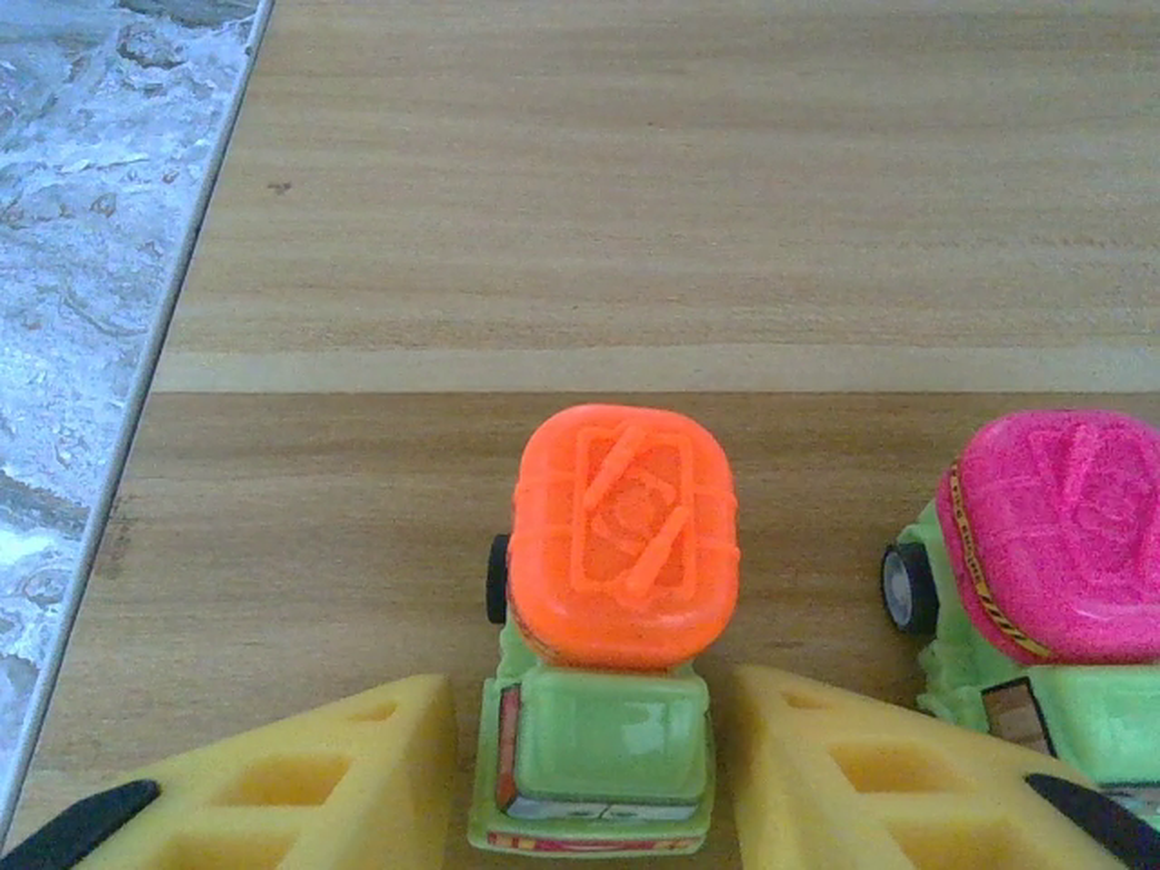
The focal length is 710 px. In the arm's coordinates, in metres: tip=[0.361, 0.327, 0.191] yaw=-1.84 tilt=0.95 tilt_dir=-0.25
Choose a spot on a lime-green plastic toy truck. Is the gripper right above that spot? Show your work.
Lime-green plastic toy truck: pixel (617, 546)
Spot straight below the gripper: (590, 703)
Gap right in the image ≈ 0.004 m
Gap up in the image ≈ 0.012 m
Image right, in the arm's axes = (cos(yaw), sin(yaw)) = (cos(-1.84), sin(-1.84)) = (-0.266, -0.964)
Image up, in the arm's axes = (-sin(yaw), cos(yaw)) = (0.964, -0.266)
Move = gap right · image right + gap up · image up = 0.004 · (-0.266, -0.964) + 0.012 · (0.964, -0.266) = (0.011, -0.007) m
New position = tip + move = (0.361, 0.327) + (0.011, -0.007) = (0.372, 0.320) m
Distance to move = √(0.011² + (-0.007)²) = 0.013 m
Lined up (within 0.02 m)? 0.013 < 0.02, so yes
